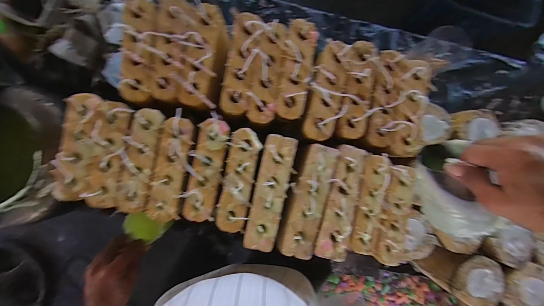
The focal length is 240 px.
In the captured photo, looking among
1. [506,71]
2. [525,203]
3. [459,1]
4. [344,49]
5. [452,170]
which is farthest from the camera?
[459,1]

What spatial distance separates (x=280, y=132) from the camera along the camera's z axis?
1.463 feet

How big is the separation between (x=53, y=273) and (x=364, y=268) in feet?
4.879

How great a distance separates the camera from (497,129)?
0.452m

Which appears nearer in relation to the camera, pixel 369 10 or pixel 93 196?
pixel 93 196

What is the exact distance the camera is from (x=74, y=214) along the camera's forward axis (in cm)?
120.8

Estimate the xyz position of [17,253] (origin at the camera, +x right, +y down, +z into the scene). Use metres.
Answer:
(-1.202, 0.472, 1.118)

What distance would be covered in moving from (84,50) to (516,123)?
35.95 inches

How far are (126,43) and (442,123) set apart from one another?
0.564 meters

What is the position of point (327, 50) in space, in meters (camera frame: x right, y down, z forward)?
(0.092, -0.167, 0.389)

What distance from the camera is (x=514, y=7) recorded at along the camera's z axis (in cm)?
116.0

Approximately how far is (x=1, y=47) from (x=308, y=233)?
2.009 feet

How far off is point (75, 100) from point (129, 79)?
0.084 m

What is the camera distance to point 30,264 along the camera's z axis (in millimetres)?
1156

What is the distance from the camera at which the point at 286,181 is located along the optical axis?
0.377m

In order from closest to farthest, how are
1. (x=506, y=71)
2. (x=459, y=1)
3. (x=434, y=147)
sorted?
1. (x=434, y=147)
2. (x=506, y=71)
3. (x=459, y=1)

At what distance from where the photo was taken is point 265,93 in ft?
1.247

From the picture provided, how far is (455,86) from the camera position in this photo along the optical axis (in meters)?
0.603

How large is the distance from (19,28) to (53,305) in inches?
52.01

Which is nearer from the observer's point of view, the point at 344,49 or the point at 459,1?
the point at 344,49

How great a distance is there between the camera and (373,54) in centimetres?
39.2

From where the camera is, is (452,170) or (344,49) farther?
(344,49)

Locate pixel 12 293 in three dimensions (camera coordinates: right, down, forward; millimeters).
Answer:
(-1227, 663, 1123)
